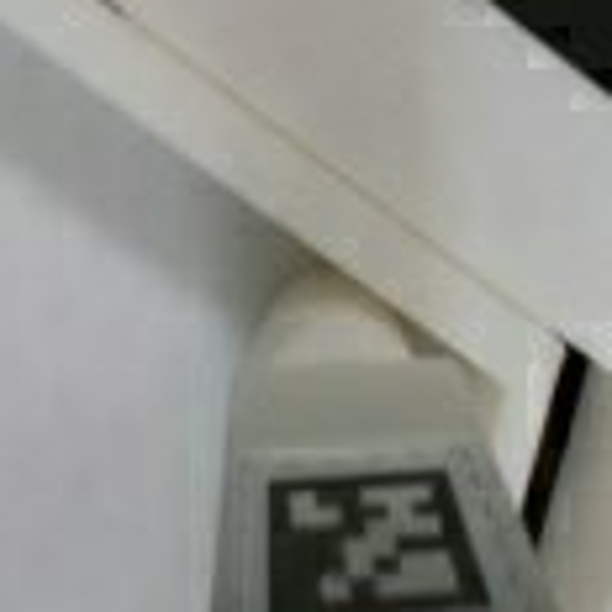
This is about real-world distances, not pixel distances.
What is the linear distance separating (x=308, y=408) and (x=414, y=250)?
27mm

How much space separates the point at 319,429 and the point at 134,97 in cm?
3.9

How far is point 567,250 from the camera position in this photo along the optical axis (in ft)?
0.391

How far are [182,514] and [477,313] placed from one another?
5.8 centimetres

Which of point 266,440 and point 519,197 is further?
point 519,197

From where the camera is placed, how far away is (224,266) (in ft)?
0.468

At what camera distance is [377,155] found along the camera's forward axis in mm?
117

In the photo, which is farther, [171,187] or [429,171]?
[171,187]

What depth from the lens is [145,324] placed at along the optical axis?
0.143 metres

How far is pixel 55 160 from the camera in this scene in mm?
141

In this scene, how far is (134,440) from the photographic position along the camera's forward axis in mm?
145

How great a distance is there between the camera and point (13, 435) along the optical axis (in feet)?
0.475

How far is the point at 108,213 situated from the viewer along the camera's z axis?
14.2cm

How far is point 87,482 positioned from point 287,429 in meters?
0.061

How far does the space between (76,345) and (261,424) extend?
0.057 metres

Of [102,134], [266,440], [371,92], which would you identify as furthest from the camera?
[102,134]

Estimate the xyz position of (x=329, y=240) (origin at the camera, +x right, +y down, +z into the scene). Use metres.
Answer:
(0.003, -0.005, 0.118)

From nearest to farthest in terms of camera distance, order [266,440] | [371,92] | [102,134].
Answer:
[266,440]
[371,92]
[102,134]

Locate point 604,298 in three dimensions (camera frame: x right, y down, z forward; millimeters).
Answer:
(43, -1, 120)

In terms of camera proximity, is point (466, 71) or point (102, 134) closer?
point (466, 71)

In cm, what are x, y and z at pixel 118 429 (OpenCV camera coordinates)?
(-3.3, 1.2, 14.5)

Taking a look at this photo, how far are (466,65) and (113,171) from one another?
2.36 inches

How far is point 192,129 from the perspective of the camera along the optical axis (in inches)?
4.56
